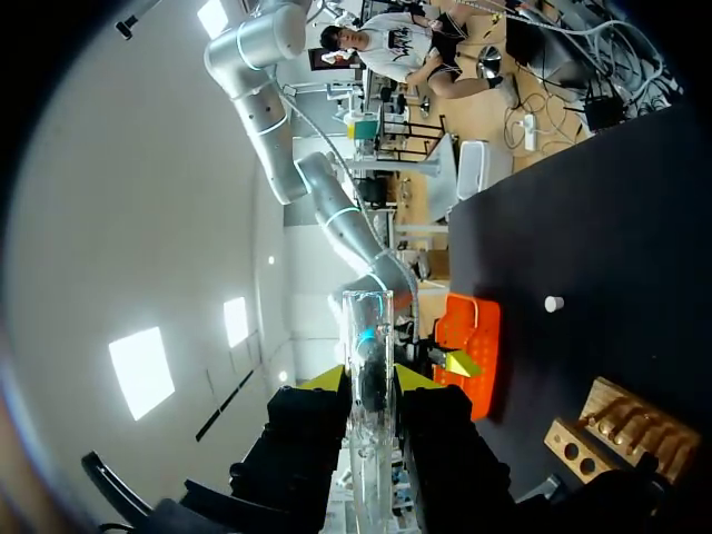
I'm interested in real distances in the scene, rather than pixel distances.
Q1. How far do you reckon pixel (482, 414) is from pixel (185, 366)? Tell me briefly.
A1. Measured point to point, pixel (482, 414) and pixel (185, 366) are 2.35m apart.

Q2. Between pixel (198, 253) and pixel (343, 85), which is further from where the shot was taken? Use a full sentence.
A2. Between pixel (343, 85) and pixel (198, 253), the one lying at greater depth is pixel (343, 85).

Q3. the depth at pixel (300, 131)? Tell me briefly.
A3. From the lens, pixel (300, 131) is about 5.03m away.

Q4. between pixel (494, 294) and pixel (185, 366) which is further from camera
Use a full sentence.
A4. In this photo, of pixel (494, 294) and pixel (185, 366), the more distant one is pixel (185, 366).

